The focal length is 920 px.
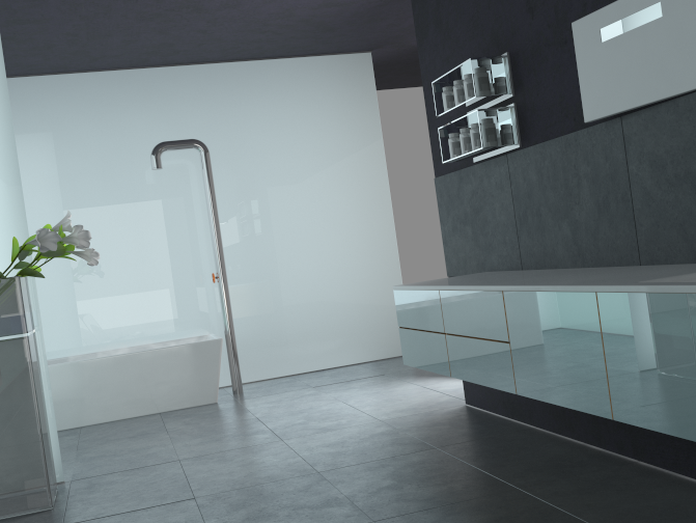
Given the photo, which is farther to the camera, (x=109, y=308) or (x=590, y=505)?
(x=109, y=308)

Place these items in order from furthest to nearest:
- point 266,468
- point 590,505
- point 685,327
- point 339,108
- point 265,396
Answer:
1. point 339,108
2. point 265,396
3. point 266,468
4. point 590,505
5. point 685,327

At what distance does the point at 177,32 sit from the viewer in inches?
368

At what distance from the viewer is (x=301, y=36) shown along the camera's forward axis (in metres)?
10.2

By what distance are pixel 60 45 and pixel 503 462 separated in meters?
6.34

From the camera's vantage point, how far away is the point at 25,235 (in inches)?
262

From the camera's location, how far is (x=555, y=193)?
5.46m

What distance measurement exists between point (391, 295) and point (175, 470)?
17.1 ft

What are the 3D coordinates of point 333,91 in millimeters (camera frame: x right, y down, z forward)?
(-174, -2062, 11209)

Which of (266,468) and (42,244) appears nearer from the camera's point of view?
(42,244)

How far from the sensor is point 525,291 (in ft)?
14.3

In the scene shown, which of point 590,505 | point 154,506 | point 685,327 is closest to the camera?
point 685,327

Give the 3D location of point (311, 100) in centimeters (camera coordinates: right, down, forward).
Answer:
(-44, -195, 1114)

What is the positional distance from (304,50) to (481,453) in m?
6.47

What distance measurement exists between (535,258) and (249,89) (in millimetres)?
5992

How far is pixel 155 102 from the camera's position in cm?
1068

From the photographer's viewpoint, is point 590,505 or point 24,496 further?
point 24,496

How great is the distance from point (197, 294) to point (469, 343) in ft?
20.0

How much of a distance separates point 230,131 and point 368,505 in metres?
6.78

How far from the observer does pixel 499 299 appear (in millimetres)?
4670

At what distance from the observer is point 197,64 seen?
426 inches

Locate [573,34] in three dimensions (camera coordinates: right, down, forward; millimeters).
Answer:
(1187, -1195, 4808)

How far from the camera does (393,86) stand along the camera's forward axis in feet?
46.2
